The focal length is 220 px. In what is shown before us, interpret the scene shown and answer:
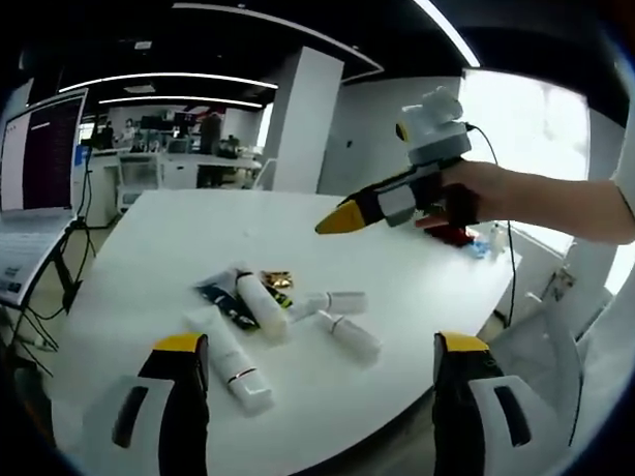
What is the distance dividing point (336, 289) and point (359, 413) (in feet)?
0.940

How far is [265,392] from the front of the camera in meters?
0.202

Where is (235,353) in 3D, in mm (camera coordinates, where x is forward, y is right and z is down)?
(240, -106, 148)

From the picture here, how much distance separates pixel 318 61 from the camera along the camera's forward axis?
2368 millimetres

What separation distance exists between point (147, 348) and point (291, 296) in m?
0.287

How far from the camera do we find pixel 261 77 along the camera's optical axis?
3.922 m

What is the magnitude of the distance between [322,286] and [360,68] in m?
3.871

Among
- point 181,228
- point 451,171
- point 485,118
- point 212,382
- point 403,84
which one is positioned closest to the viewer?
point 451,171

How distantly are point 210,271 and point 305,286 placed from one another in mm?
210

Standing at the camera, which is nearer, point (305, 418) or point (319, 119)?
point (305, 418)

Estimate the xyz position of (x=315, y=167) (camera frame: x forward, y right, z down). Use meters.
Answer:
(3.175, -0.025, -1.062)

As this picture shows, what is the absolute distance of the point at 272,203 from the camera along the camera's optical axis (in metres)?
1.017

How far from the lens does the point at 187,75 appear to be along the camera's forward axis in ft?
10.451

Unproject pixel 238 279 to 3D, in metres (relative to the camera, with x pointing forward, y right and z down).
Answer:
(0.374, -0.143, 0.076)

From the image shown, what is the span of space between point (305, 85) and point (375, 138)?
1.332m

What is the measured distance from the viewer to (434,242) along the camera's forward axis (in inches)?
38.53

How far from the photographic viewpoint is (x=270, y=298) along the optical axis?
0.342 m

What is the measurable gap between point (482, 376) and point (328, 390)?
238mm

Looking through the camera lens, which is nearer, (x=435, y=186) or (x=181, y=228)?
(x=435, y=186)

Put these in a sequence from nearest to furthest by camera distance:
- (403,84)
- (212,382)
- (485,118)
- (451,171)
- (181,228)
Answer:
1. (451,171)
2. (212,382)
3. (181,228)
4. (485,118)
5. (403,84)

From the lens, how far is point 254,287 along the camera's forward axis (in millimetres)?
358

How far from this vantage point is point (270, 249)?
22.90 inches

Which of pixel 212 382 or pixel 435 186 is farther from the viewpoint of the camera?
pixel 212 382
